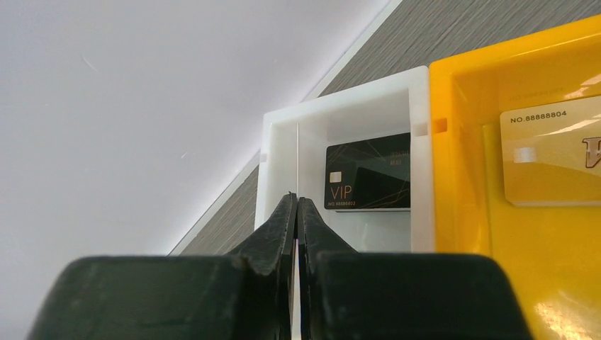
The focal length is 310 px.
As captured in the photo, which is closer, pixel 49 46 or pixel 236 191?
pixel 49 46

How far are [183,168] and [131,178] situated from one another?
1.98 inches

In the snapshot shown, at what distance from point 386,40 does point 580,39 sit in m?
0.167

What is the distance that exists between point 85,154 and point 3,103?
0.066 metres

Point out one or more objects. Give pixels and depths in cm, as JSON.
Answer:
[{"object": "gold card", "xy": [553, 152], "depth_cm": 15.7}, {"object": "black VIP card", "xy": [368, 173], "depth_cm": 22.8}, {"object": "orange bin", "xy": [461, 177], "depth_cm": 14.6}, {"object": "white bin", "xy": [340, 110], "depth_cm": 19.3}]

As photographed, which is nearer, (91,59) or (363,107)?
(363,107)

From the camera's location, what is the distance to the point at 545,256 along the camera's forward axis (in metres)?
0.169

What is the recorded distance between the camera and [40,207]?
286 millimetres

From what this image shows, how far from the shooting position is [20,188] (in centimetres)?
26.2

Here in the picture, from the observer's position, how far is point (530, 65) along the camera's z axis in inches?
5.17

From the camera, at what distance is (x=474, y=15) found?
22.2 cm

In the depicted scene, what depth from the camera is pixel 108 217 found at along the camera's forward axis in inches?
13.12

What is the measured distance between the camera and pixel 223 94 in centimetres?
28.0

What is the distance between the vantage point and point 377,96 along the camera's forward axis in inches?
6.79

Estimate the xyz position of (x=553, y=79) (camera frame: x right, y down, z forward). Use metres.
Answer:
(0.115, -0.042, 0.139)

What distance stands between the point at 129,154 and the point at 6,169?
88 mm

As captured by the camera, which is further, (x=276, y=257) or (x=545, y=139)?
(x=545, y=139)

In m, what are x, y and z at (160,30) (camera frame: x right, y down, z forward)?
(-0.101, -0.100, 0.216)
